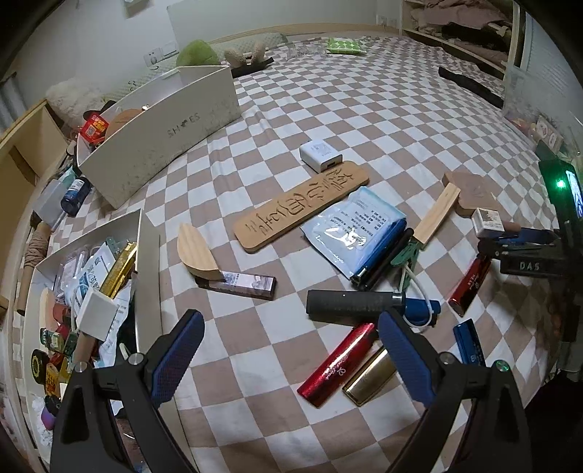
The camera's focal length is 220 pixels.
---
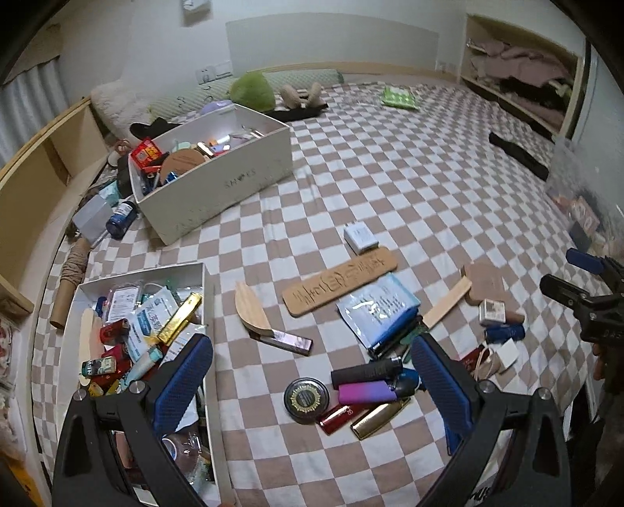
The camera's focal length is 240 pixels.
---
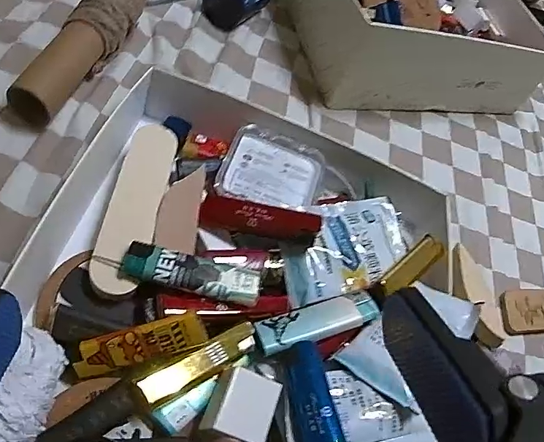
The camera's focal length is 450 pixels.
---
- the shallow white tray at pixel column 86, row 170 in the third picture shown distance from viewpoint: 272 mm.
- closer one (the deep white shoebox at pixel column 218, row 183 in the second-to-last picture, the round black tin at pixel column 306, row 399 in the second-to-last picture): The round black tin.
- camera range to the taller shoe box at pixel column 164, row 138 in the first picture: 296 mm.
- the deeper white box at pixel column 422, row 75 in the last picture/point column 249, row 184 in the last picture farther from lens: The deeper white box at pixel column 422, row 75 in the last picture.
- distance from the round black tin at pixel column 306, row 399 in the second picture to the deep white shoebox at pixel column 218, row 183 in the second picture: 362 mm.
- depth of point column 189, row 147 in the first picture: 348 mm.
